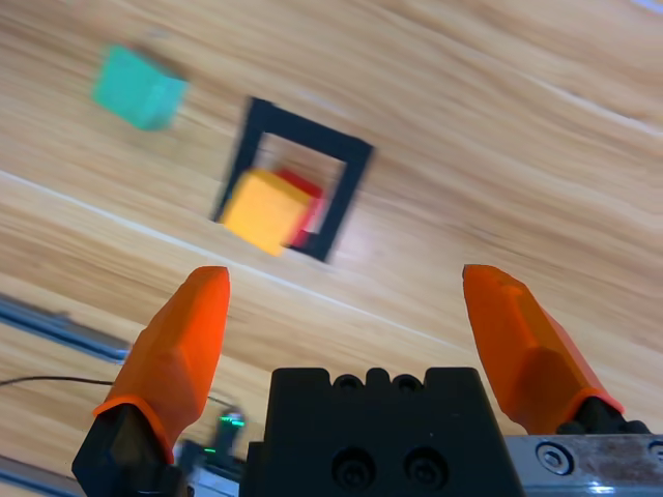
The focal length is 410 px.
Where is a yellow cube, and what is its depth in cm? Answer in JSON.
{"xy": [265, 209], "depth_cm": 24.5}
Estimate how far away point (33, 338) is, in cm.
37.6
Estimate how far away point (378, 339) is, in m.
0.361
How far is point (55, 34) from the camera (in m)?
0.294
